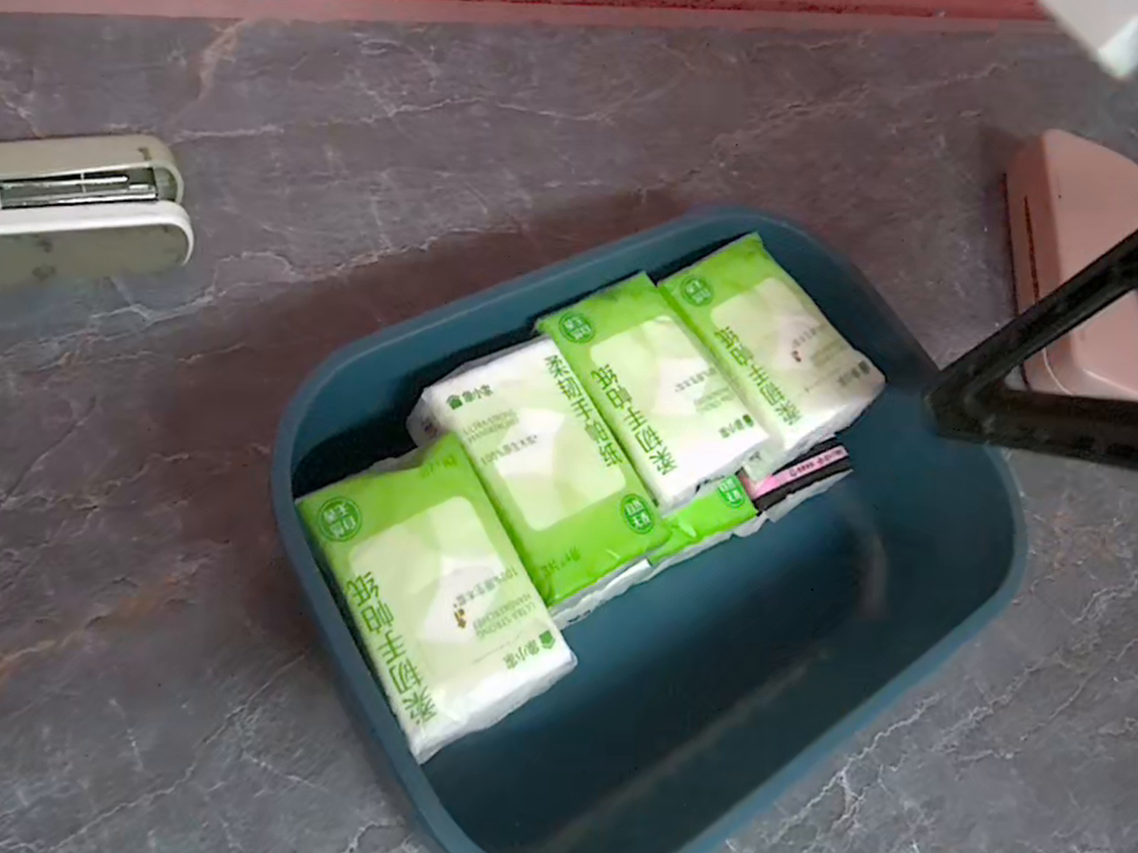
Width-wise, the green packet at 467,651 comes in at 50 mm.
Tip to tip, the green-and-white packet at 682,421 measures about 73 mm.
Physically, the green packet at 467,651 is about 73 mm in length.
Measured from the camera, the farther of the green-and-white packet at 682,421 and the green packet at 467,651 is the green-and-white packet.
